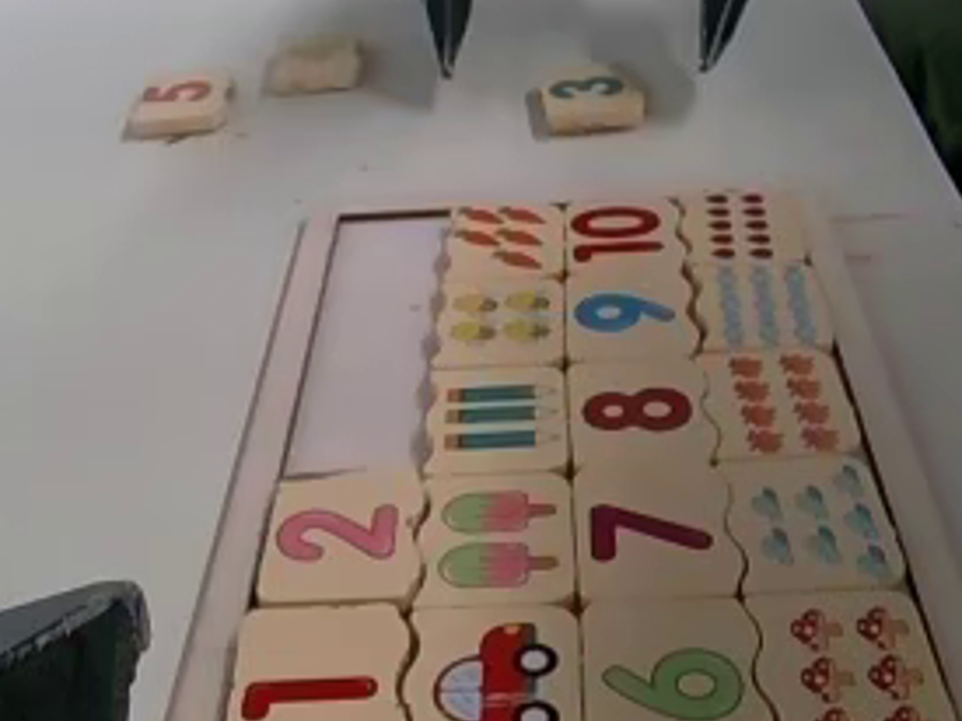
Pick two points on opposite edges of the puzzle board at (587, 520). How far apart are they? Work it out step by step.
True size ~ 13.1 cm
Endpoints: (218, 529), (935, 512)
Apparent size = sqrt((935 - 218)**2 + (529 - 512)**2) = 717 px
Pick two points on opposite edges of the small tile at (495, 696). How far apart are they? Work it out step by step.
True size ~ 2.7 cm
Endpoints: (407, 696), (578, 696)
Apparent size = 578 - 407 = 171 px
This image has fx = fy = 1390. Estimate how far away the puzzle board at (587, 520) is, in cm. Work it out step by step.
Distance = focal length * true size / apparent size = 1390 * 13.1 / 717 = 25.4 cm
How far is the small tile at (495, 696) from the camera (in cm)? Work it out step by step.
Distance = focal length * true size / apparent size = 1390 * 2.7 / 171 = 21.9 cm
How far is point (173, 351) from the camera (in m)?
0.31
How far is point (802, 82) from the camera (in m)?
0.41
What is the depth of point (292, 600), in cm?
23.8
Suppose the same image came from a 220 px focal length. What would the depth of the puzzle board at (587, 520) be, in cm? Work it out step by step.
Distance = focal length * true size / apparent size = 220 * 13.1 / 717 = 4.0 cm
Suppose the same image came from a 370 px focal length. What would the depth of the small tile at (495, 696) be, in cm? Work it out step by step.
Distance = focal length * true size / apparent size = 370 * 2.7 / 171 = 5.8 cm
